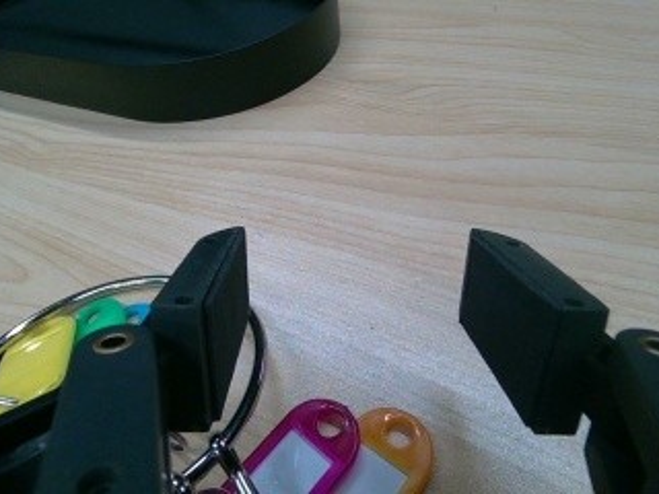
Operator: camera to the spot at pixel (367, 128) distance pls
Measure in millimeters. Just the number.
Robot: 198
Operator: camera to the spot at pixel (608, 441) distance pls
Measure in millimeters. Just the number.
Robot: 66
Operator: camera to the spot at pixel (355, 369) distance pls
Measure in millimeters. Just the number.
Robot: 126
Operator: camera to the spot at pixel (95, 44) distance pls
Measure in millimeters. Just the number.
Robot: 276
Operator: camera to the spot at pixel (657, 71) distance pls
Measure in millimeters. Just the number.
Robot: 208
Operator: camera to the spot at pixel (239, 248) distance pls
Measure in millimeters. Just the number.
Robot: 98
